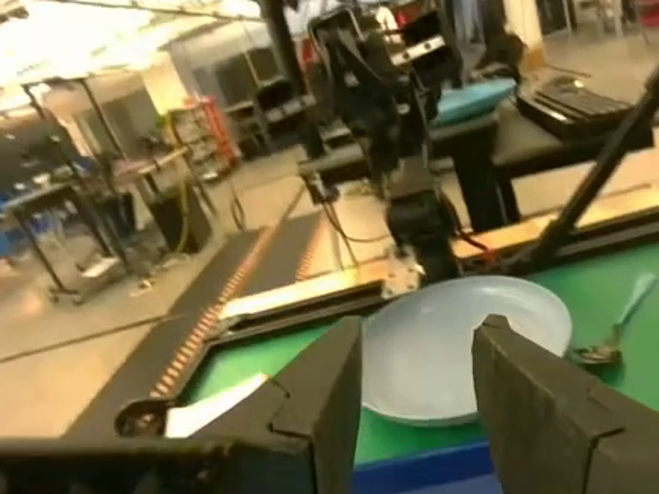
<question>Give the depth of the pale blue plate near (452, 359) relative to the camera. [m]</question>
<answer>0.564 m</answer>
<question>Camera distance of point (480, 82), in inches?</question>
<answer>42.6 in</answer>
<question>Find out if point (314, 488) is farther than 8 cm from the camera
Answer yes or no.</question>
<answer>no</answer>
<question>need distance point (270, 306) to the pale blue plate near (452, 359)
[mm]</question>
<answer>395 mm</answer>
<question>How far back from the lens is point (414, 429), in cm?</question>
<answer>49.3 cm</answer>
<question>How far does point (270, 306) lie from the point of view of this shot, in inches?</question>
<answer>34.3 in</answer>
